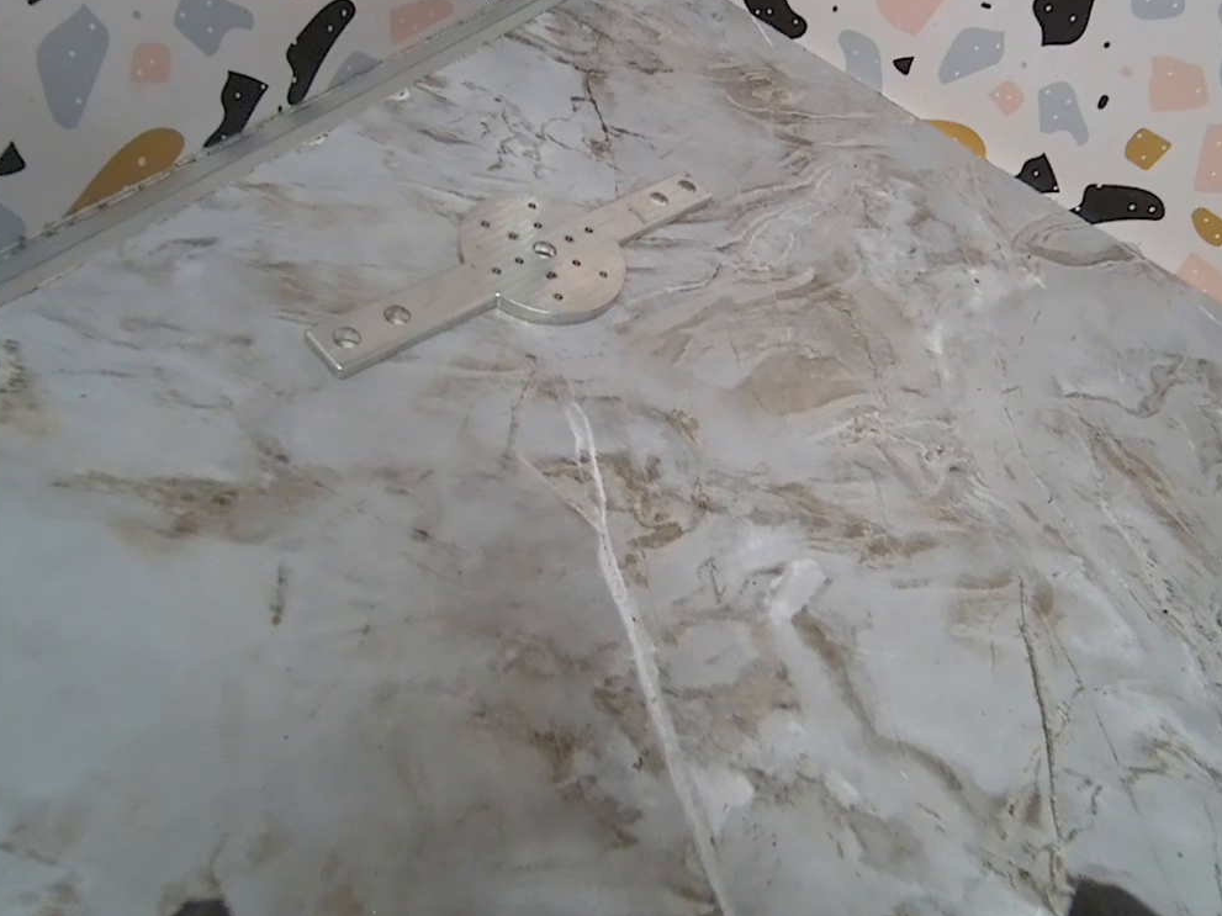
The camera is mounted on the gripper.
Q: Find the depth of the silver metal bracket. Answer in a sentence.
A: The range from the camera to the silver metal bracket is 324 millimetres.
